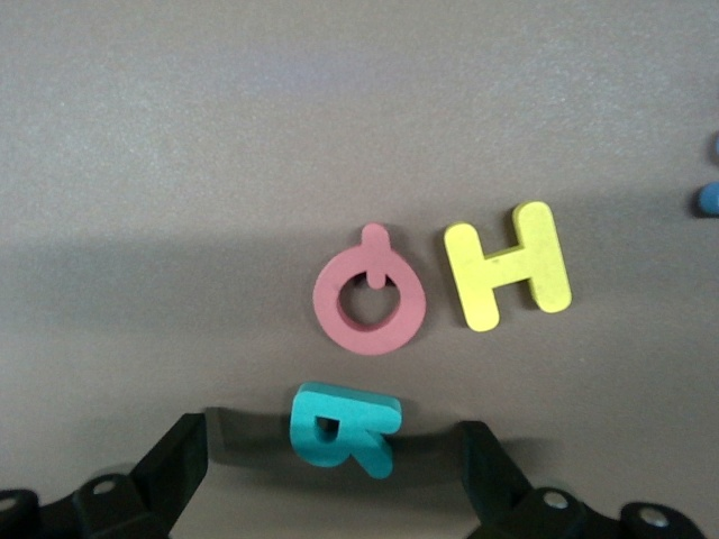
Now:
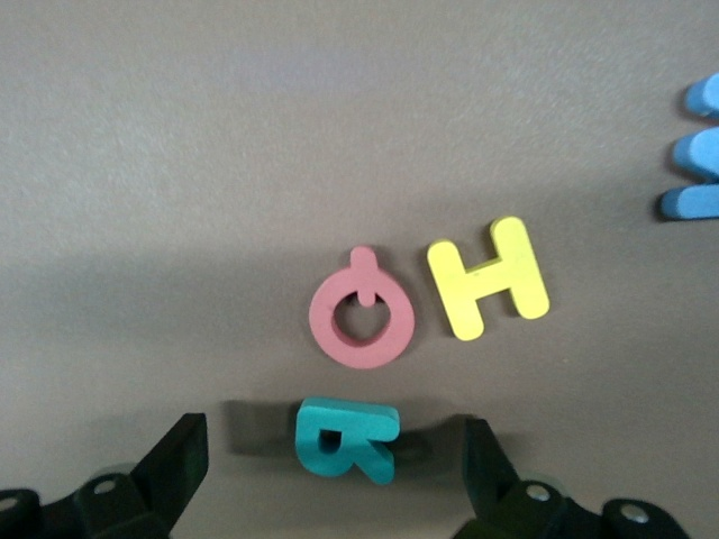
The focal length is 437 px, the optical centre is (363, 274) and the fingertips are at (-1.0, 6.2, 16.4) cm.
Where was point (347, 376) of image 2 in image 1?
[350, 363]
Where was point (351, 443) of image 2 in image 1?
[348, 433]
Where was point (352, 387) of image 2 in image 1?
[353, 375]
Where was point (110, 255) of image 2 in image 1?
[106, 239]
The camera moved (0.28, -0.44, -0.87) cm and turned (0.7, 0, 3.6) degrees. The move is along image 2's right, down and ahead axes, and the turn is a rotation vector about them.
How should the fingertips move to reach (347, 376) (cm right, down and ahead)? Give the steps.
Same point in image 1: (350, 363)
Lens distortion: small
Without the rotation = (350, 363) rotated by (-0.7, 0, -3.6) degrees = (356, 369)
Parallax in x = 356 − 347 = 9 px, too small to triangulate
Estimated depth ≈ 14.5 cm
Right of the camera = (x − centre x) × depth ÷ focal length = (347 − 363) × 14.5 ÷ 437 = -0.5 cm
Down from the camera = (y − centre y) × depth ÷ focal length = (376 − 274) × 14.5 ÷ 437 = 3.4 cm
Offset = (right, down, depth) − fingertips = (-0.5, 3.4, 14.5) − (-1.0, 6.2, 16.4) = (0.5, -2.8, -1.9) cm
Between the fingers? no
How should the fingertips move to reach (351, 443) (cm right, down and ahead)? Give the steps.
Same point in image 1: (348, 433)
Lens distortion: small
Without the rotation = (348, 433) rotated by (-0.7, 0, -3.6) degrees = (358, 440)
Parallax in x = 358 − 351 = 7 px, too small to triangulate
Estimated depth ≈ 14.1 cm
Right of the camera = (x − centre x) × depth ÷ focal length = (351 − 363) × 14.1 ÷ 437 = -0.4 cm
Down from the camera = (y − centre y) × depth ÷ focal length = (443 − 274) × 14.1 ÷ 437 = 5.5 cm
Offset = (right, down, depth) − fingertips = (-0.4, 5.5, 14.1) − (-1.0, 6.2, 16.4) = (0.6, -0.7, -2.3) cm
Between the fingers? yes
